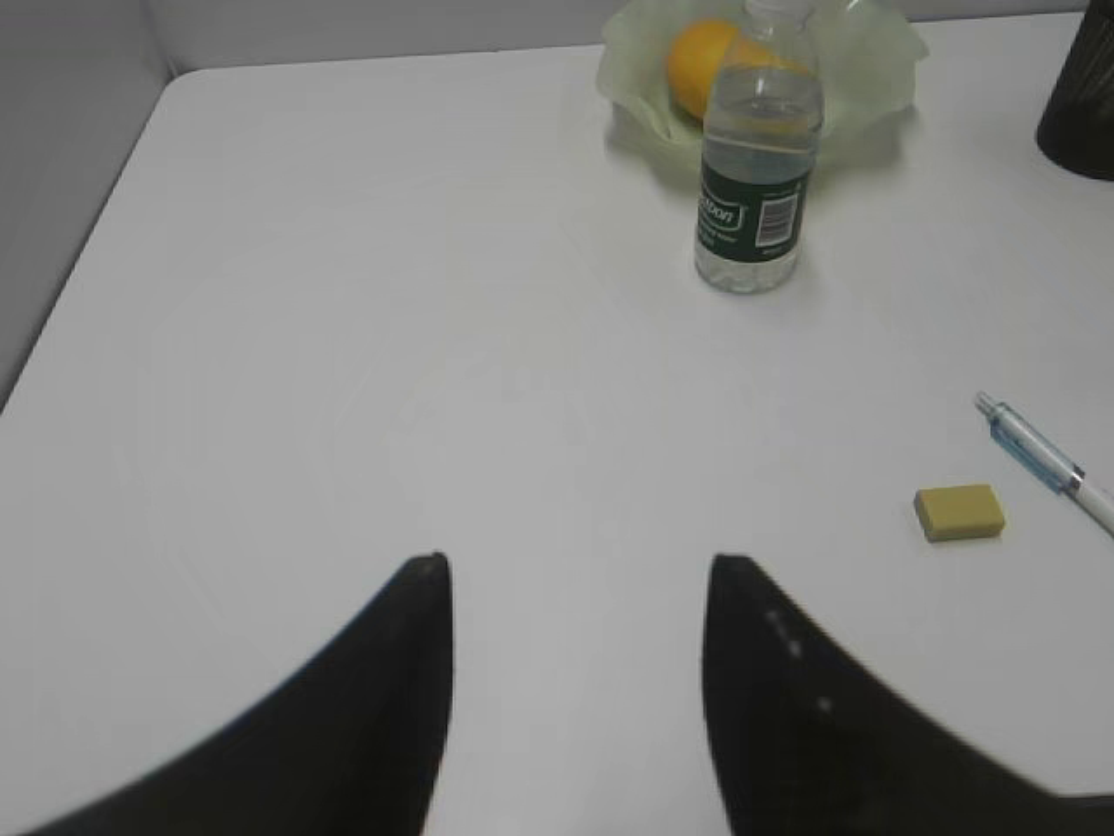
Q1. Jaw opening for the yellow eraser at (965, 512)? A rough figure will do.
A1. 2 cm.

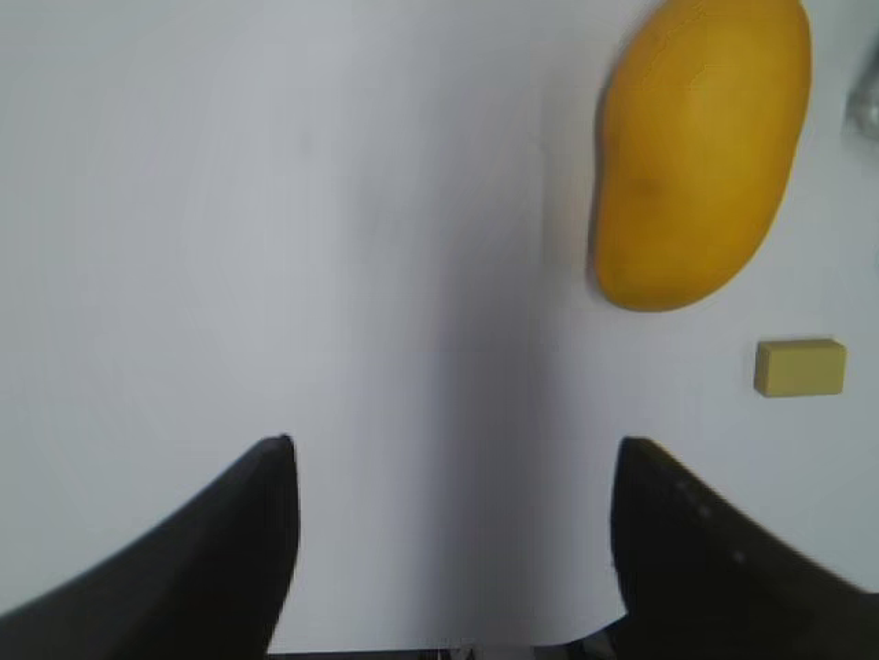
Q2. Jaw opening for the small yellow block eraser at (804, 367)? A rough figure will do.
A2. 2 cm.

